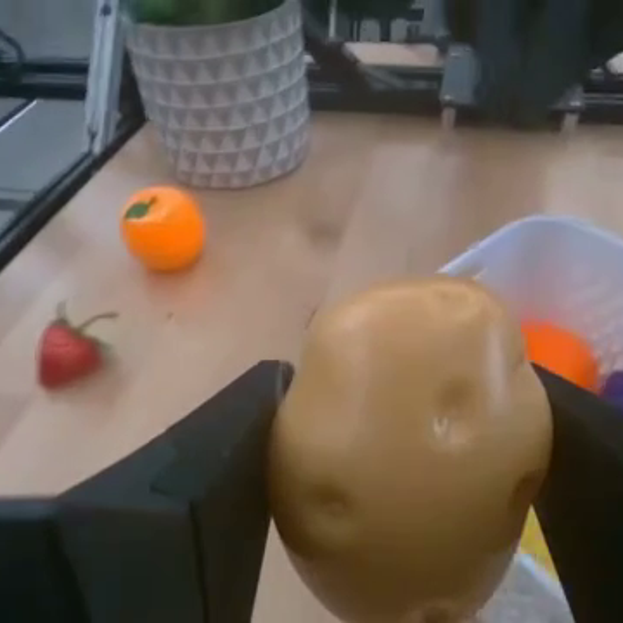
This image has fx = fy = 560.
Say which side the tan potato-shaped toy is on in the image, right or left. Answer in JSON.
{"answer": "right"}
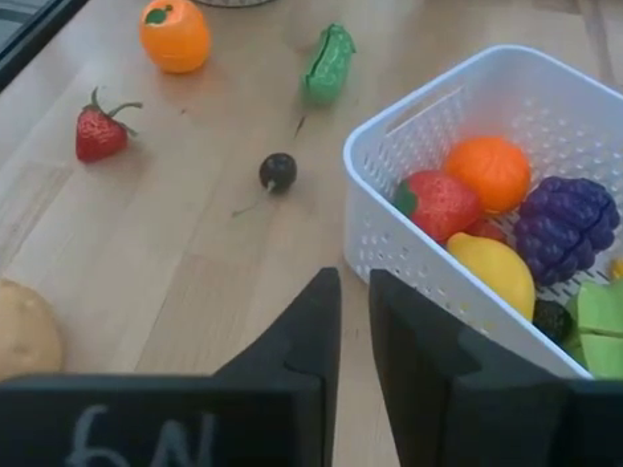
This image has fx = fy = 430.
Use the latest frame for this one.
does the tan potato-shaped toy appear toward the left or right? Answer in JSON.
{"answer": "left"}
